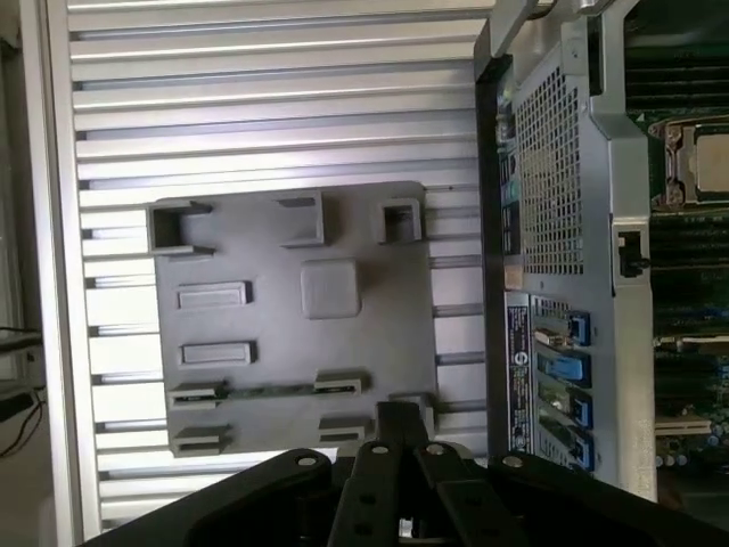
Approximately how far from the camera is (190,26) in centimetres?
36.3

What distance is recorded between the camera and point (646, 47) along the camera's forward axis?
33.7 centimetres

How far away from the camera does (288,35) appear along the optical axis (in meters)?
0.361

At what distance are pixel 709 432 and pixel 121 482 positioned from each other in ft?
1.531

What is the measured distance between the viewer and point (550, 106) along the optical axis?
0.248m

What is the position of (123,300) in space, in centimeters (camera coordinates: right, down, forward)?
(-19.6, 1.8, 36.4)

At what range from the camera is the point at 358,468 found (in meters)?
0.098

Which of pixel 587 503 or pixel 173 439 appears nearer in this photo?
pixel 587 503

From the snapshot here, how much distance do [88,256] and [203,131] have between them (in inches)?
5.51

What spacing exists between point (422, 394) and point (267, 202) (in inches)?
7.73

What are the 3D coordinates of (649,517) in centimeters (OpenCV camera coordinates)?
(5.1, 4.3, 8.0)

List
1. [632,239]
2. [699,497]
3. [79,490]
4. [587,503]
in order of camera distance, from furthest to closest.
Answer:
[79,490] > [699,497] > [632,239] > [587,503]

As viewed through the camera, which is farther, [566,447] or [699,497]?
[699,497]

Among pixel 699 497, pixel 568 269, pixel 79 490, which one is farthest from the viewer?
pixel 79 490

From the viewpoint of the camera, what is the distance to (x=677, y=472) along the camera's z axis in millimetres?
339

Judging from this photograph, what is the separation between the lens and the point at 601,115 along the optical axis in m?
0.204

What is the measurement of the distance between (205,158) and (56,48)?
15.2 cm

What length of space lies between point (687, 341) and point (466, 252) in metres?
0.159

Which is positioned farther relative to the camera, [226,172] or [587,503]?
[226,172]

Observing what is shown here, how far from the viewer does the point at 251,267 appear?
355 mm

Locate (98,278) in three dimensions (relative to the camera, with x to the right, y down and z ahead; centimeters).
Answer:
(-21.8, 0.0, 36.6)

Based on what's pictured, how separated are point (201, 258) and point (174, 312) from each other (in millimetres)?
48

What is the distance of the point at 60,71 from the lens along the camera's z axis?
36.2cm
